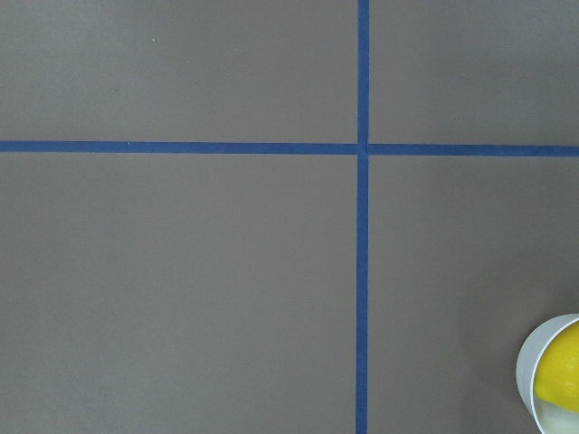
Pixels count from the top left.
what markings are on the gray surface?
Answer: Two straight blue lines cross each other at right angles.
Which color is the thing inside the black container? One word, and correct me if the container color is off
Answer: White
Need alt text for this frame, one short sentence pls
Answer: A gray surface divided by crossing blue lines, with a white round container partly in view at the edge.
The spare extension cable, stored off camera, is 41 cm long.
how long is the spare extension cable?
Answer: 41 cm
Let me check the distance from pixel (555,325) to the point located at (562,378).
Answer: about 0.040 metres
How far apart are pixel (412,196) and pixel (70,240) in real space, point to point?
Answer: about 0.305 metres
